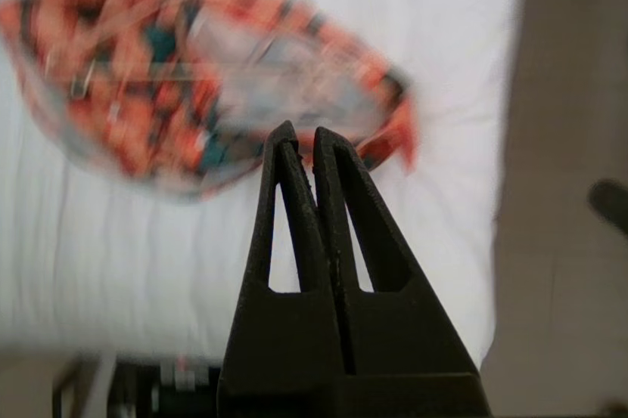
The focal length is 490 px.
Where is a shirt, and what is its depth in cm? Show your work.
Location: (129, 84)
Endpoints: (21, 89), (405, 79)
Size in pixels = √((405 − 21)² + (89 − 79)²) = 384 px
Actual size ≈ 50.8 cm
Distance = focal length × actual size ÷ size in pixels = 490 × 50.8 ÷ 384 = 64.8 cm
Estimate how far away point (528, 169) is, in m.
1.188
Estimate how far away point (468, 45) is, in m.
0.626
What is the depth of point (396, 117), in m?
0.565
